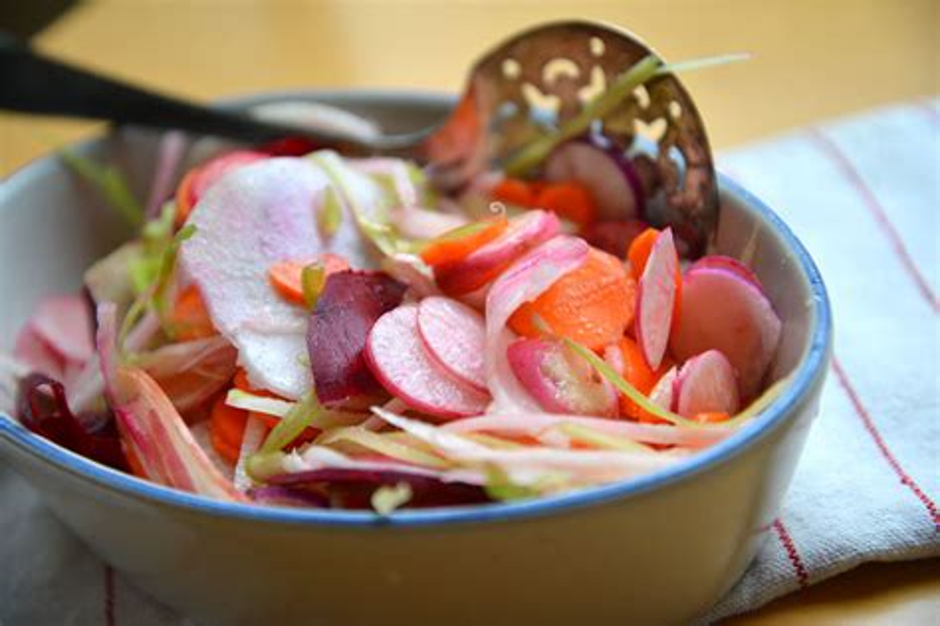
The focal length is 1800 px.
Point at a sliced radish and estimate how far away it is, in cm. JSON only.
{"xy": [252, 248], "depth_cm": 41.3}
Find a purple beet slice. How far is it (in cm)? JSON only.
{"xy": [348, 331], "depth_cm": 38.0}
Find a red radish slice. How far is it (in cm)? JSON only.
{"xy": [657, 300], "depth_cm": 38.3}
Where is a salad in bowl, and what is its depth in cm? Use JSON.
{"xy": [395, 335], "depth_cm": 38.0}
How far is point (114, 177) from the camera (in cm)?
48.1
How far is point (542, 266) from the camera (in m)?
0.38
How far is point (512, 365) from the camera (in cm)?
37.2
